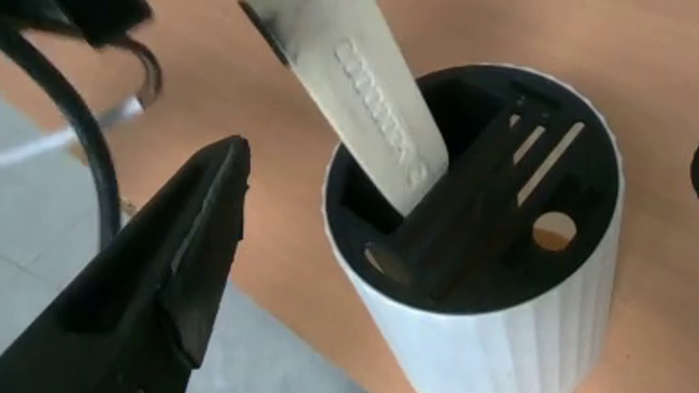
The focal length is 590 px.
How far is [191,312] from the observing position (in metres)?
0.10

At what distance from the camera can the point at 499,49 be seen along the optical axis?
0.60m

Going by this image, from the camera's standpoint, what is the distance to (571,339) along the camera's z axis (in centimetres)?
30.0

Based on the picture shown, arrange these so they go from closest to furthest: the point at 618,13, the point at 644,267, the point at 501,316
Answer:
1. the point at 501,316
2. the point at 644,267
3. the point at 618,13

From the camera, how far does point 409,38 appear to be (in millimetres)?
640

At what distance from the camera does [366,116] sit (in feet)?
0.82

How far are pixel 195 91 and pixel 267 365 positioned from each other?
87.9 centimetres

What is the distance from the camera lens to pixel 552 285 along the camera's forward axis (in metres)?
0.24

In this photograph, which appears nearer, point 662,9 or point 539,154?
point 539,154

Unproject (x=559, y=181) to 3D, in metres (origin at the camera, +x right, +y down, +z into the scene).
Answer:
(0.098, -0.007, 0.264)

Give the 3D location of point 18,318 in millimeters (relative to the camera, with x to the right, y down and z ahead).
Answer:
(-624, 230, 1226)

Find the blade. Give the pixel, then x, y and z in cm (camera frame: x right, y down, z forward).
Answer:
[366, 83], at (0.7, -4.7, 24.4)

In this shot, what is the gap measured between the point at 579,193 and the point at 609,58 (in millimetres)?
352

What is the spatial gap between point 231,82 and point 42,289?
77.5 cm

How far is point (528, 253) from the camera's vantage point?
0.826 ft

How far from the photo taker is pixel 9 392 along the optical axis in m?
0.07

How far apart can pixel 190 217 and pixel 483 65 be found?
0.24 m

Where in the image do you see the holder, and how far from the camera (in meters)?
[478, 327], 0.254 meters

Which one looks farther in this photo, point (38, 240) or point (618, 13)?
point (38, 240)
